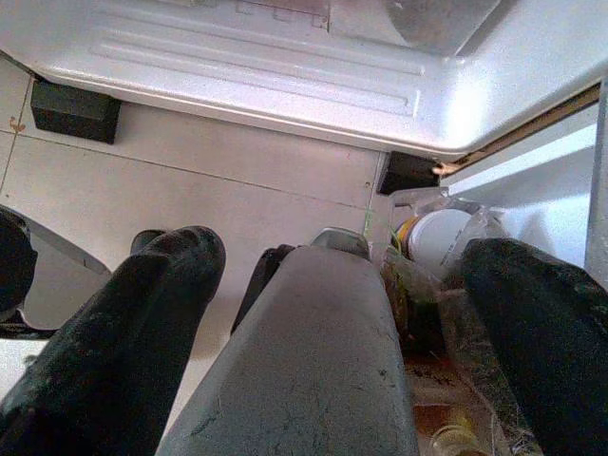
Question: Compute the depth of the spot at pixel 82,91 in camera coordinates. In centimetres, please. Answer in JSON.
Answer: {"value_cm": 54.1}

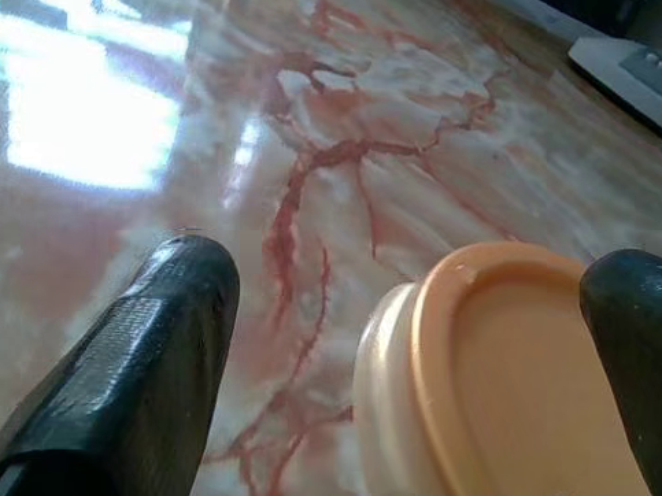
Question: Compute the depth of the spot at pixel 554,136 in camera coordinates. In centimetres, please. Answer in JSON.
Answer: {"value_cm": 43.2}

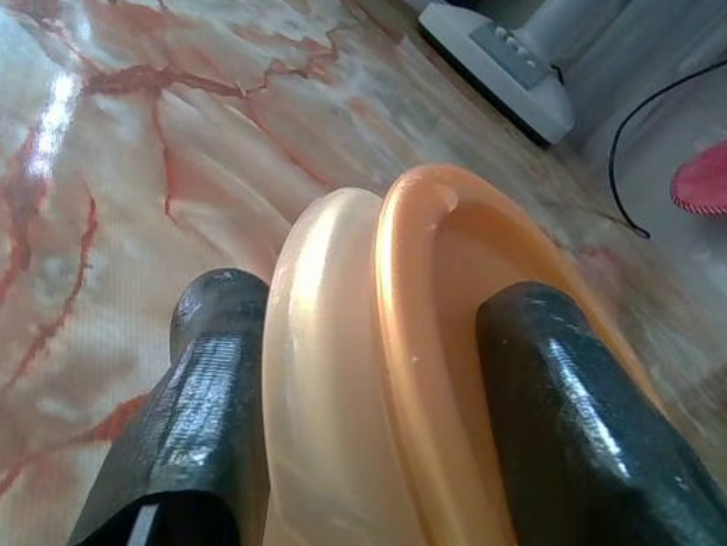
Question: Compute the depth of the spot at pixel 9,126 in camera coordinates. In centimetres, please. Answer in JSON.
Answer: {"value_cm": 14.9}

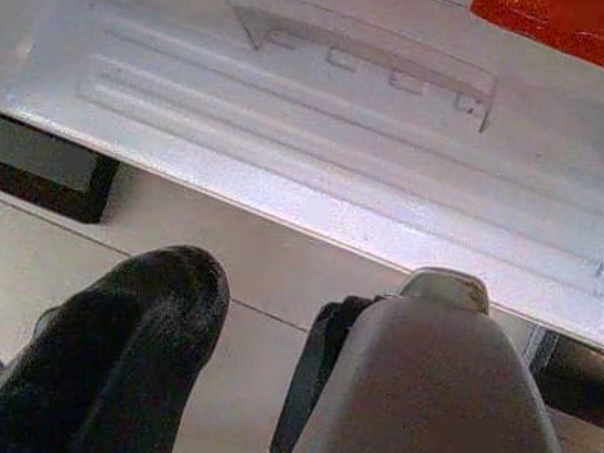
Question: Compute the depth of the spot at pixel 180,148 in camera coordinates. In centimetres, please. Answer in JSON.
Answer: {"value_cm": 44.3}

